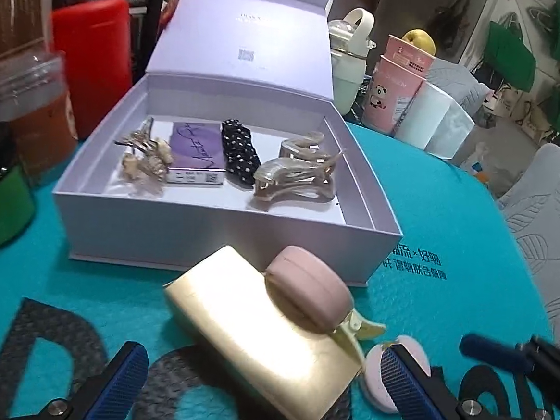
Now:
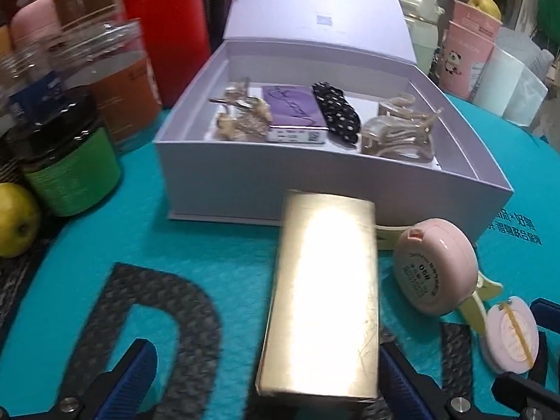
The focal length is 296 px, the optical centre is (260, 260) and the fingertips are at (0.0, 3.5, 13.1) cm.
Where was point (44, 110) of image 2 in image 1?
out of view
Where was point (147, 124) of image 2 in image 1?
[62, 159]
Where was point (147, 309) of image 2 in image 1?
[48, 342]
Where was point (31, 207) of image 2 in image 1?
out of view
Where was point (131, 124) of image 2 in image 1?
[48, 158]
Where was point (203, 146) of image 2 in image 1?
[95, 199]
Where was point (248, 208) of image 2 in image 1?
[135, 253]
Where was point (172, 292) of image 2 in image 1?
[69, 328]
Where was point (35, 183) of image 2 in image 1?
out of view
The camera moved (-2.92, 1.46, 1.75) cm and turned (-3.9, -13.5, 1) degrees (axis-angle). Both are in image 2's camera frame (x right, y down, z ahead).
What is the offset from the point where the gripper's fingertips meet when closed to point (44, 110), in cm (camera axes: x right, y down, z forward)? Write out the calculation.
Same point in image 1: out of view, so can't triangulate
Depth ≈ 14.9 cm
Right of the camera ≈ -15.5 cm
Down from the camera ≈ -10.8 cm
Offset = (right, down, depth) − fingertips = (-15.5, -10.8, 14.9) − (0.0, 3.5, 13.1) = (-15.5, -14.3, 1.8) cm
Between the fingers? no
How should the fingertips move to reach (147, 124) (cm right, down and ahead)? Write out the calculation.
Same point in image 1: (62, 159)
Lens distortion: large, but it mostly cancels out here
Without the rotation = (62, 159) rotated by (3.9, 13.5, -1) degrees = (146, 152)
Disparity in y = 152 − 124 = 28 px
Pixels from centre = 152 − 260 = -108 px
Depth = (focal length × move down − pixels from centre × move ahead) / disparity = (296 × 1.46 − (-108) × 1.75) / 28 = (432.16 − (-189)) / 28 = 621.16 / 28 = 22.2 cm
Right of the camera ≈ -9.8 cm
Down from the camera ≈ -11.7 cm
Offset = (right, down, depth) − fingertips = (-9.8, -11.7, 22.2) − (0.0, 3.5, 13.1) = (-9.8, -15.2, 9.1) cm
Between the fingers? no
